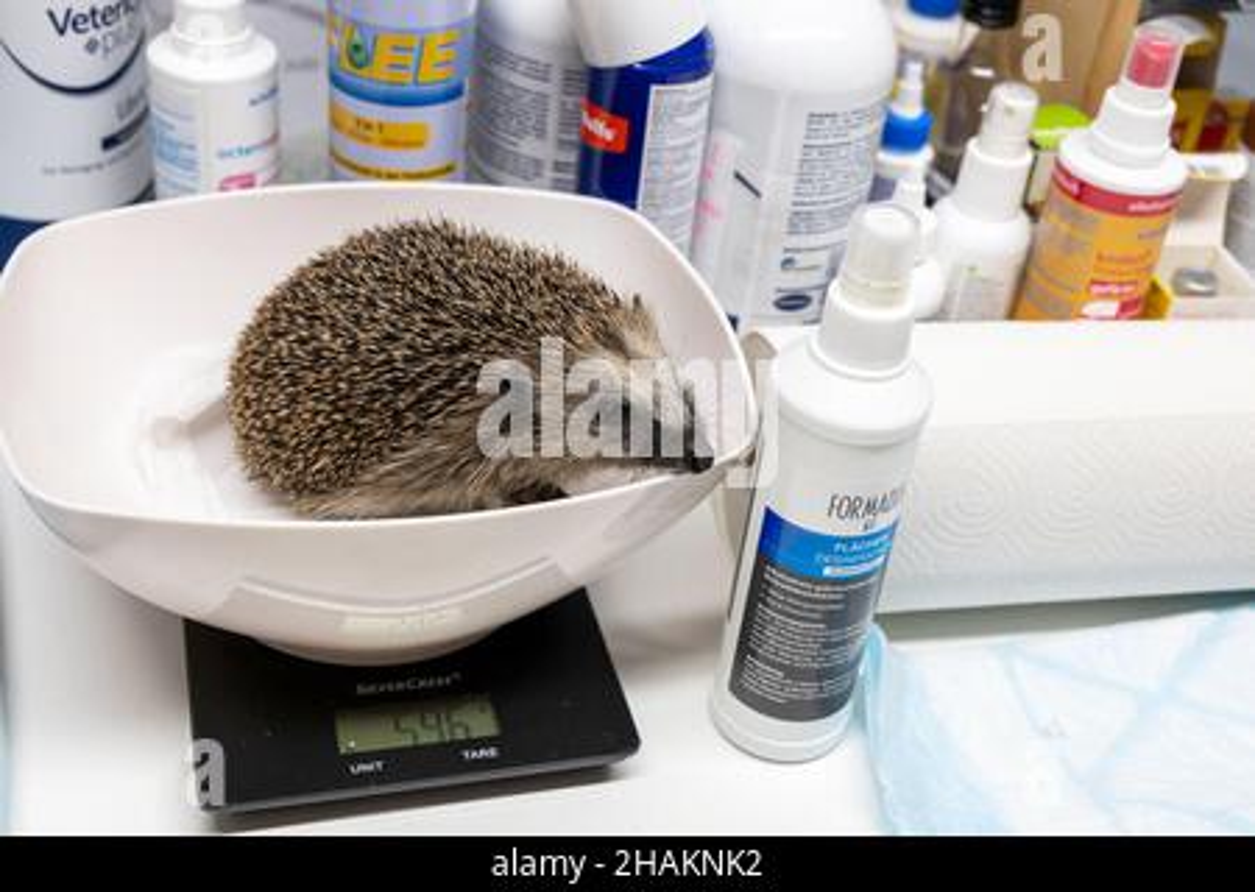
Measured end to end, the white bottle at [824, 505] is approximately 20cm.
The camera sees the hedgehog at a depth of 86cm.
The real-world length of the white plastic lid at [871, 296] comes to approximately 6cm.
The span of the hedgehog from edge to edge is 11cm.
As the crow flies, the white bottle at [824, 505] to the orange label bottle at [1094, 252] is 24cm.
